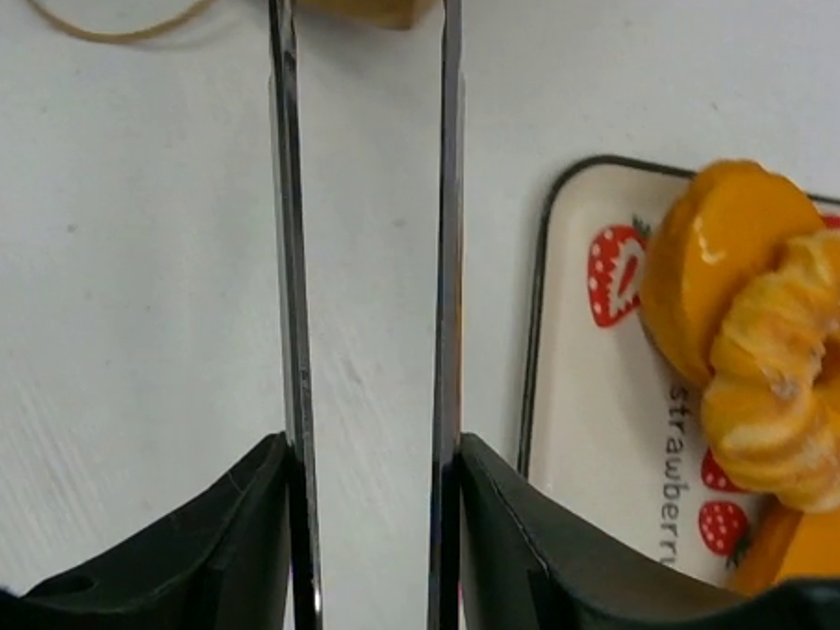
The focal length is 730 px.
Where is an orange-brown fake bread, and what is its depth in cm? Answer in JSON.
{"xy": [722, 234], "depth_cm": 34.5}
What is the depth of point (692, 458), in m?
0.419
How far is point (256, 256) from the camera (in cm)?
36.3
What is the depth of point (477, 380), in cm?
39.0
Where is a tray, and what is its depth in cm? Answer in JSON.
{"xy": [614, 447], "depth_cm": 40.6}
